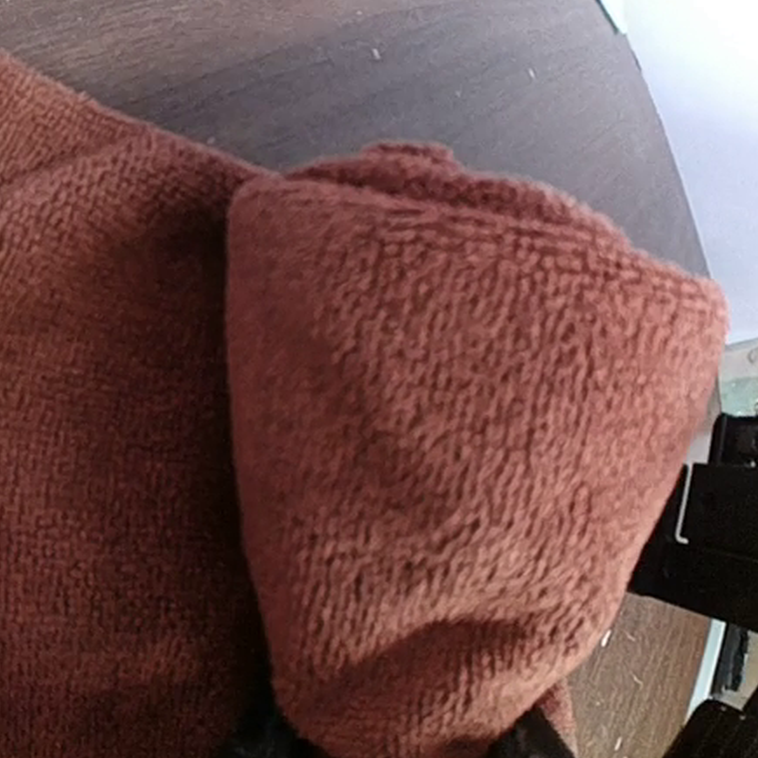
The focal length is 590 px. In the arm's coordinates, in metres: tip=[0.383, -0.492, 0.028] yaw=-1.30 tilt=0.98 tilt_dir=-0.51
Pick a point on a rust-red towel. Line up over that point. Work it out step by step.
Rust-red towel: at (39, 413)
Where the gripper would land: (325, 678)
Offset right in the picture ≈ -0.056 m
Offset up in the picture ≈ 0.045 m
Picture right, in the arm's axes = (cos(yaw), sin(yaw)) = (cos(-1.30), sin(-1.30)) = (0.267, -0.964)
Picture up, in the arm's axes = (-sin(yaw), cos(yaw)) = (0.964, 0.267)
Move = offset right × picture right + offset up × picture up = -0.056 × (0.267, -0.964) + 0.045 × (0.964, 0.267) = (0.028, 0.066) m
Goal = tip + move = (0.383, -0.492) + (0.028, 0.066) = (0.411, -0.426) m
Length of the move = √(0.028² + 0.066²) = 0.072 m
Lined up before the move (within 0.02 m)? 0.072 ≥ 0.02, so no
